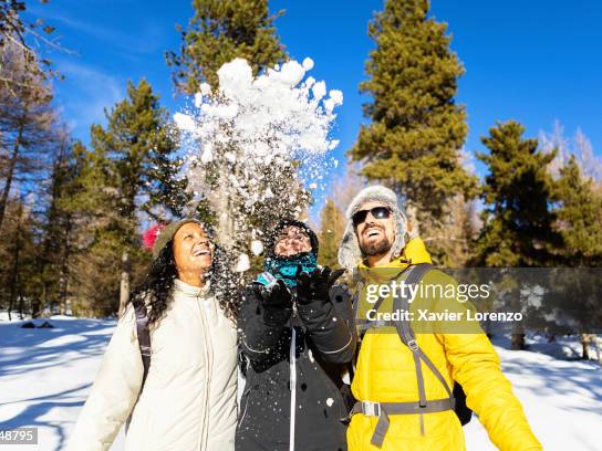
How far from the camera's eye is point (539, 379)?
27.8 ft

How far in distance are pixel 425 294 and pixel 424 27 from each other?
59.1 feet

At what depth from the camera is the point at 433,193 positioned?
1604cm

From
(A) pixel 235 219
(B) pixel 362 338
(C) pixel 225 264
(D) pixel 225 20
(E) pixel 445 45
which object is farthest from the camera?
(E) pixel 445 45

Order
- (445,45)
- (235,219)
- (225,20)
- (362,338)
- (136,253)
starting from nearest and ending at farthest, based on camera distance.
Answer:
(362,338) < (235,219) < (225,20) < (445,45) < (136,253)

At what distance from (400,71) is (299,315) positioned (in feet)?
54.7

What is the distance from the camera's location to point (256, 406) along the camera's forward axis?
2136 millimetres

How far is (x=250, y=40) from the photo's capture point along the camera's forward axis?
568 inches

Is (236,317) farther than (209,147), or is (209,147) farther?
(209,147)

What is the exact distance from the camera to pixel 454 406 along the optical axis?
5.88ft

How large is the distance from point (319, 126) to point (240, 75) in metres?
7.55

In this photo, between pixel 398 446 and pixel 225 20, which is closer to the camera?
pixel 398 446

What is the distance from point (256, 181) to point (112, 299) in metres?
29.2

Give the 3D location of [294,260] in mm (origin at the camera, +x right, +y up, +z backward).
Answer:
(-38, -209, -2390)

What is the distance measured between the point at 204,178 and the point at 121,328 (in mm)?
3234

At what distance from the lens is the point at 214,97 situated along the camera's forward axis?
6.52m

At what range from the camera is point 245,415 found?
7.01 ft

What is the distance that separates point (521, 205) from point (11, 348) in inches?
708

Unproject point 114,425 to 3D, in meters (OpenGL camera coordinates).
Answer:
(-0.92, -0.98, -1.93)

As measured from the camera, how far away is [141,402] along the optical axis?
6.55 feet

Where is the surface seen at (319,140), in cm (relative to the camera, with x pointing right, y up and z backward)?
(18, 85, -399)

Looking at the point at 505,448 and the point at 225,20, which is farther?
the point at 225,20

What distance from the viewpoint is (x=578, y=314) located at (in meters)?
16.0
